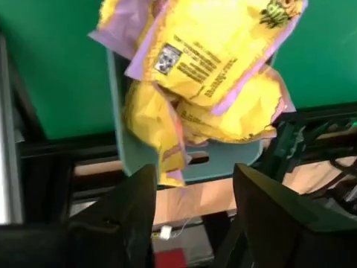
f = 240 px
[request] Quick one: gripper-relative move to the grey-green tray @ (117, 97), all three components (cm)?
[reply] Left: 4.1 cm, up: 2.8 cm, forward: 2.8 cm
